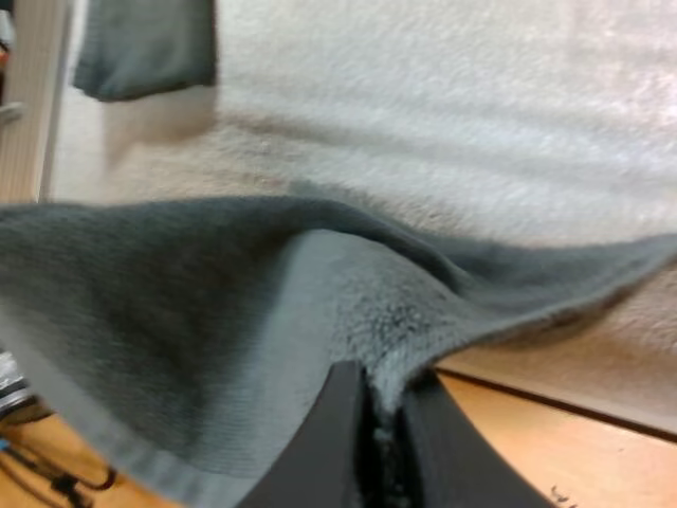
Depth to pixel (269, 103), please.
532 millimeters
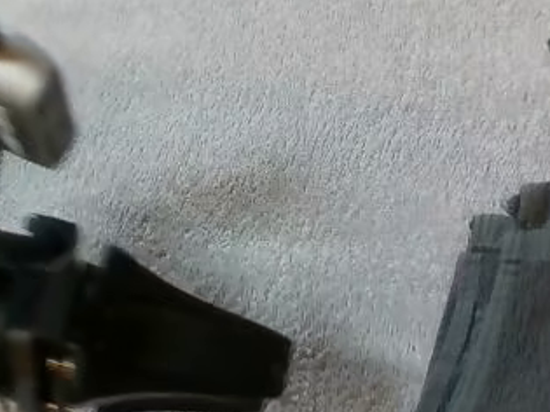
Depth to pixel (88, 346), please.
339 millimeters
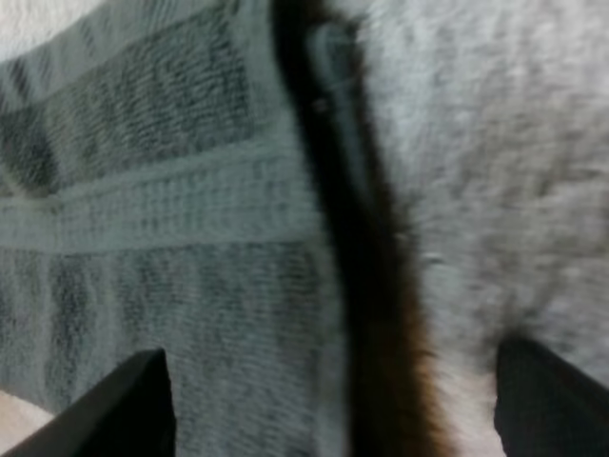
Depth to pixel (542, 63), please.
93 millimeters
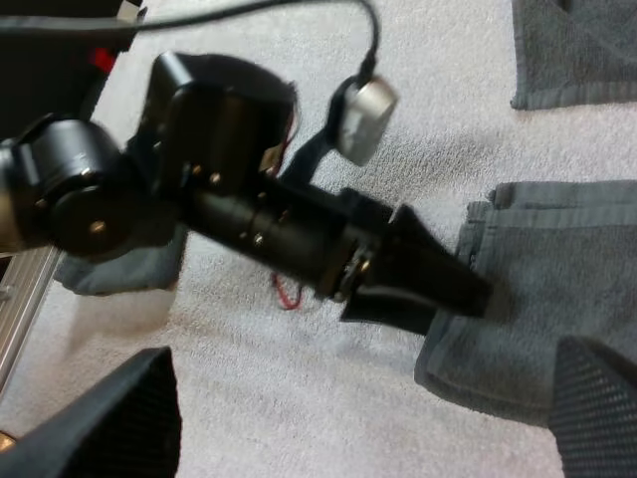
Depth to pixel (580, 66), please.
427 millimeters
